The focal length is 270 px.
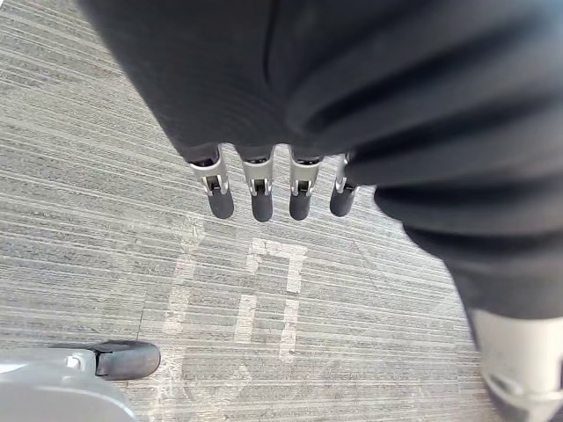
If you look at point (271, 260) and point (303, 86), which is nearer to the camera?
point (303, 86)

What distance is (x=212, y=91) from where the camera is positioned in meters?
0.07

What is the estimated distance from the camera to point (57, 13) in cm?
53.6

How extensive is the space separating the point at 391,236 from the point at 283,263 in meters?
0.39

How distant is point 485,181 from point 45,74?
2.422ft

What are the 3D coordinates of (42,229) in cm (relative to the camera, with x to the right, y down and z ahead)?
(-42.9, 1.7, 46.1)

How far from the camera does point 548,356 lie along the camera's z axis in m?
0.09

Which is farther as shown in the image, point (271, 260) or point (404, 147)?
point (271, 260)

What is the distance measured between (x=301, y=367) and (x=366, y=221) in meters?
0.44

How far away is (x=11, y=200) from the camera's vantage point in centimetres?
45.1

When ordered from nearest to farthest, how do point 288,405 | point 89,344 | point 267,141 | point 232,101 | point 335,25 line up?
point 335,25 < point 232,101 < point 267,141 < point 89,344 < point 288,405

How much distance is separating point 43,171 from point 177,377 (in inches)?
17.84

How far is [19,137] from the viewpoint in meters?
0.47

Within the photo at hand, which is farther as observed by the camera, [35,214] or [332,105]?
[35,214]

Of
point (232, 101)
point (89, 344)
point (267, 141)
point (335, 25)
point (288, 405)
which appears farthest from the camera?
point (288, 405)

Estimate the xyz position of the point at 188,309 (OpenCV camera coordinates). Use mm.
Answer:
(-203, 182, 539)

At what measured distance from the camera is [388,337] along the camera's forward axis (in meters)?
0.76

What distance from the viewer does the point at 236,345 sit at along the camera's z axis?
1.854 ft

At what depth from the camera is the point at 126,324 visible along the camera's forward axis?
0.49 meters

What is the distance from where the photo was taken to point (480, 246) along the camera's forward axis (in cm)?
7.4

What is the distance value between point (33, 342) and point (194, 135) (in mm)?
564

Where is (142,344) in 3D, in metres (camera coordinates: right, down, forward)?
(-0.271, 0.232, 0.494)

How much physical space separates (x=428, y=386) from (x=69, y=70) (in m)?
1.19
